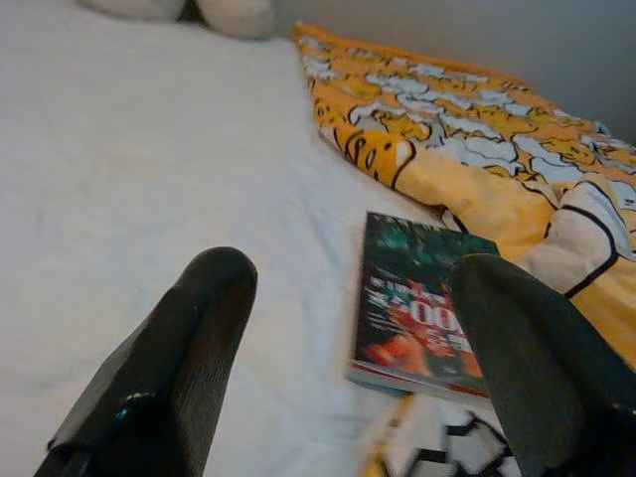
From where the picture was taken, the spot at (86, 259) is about 0.310 m away.
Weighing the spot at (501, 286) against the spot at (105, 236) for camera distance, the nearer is the spot at (501, 286).
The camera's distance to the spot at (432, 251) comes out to 0.388 m.
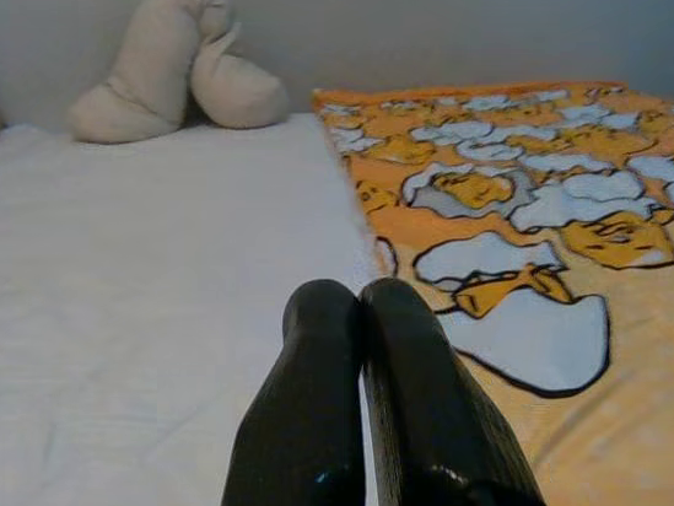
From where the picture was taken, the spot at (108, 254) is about 0.565 m away.
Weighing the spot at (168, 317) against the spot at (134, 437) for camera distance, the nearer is the spot at (134, 437).
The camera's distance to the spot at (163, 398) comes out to 0.352 m.
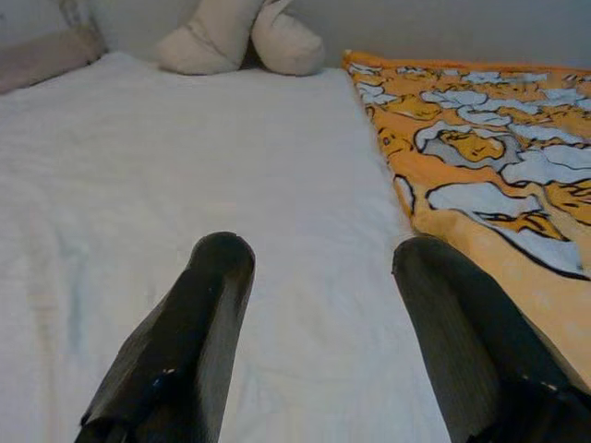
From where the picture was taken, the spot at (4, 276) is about 0.347 m away.
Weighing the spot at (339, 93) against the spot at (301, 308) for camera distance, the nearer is the spot at (301, 308).
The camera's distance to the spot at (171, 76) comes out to 0.972 m.
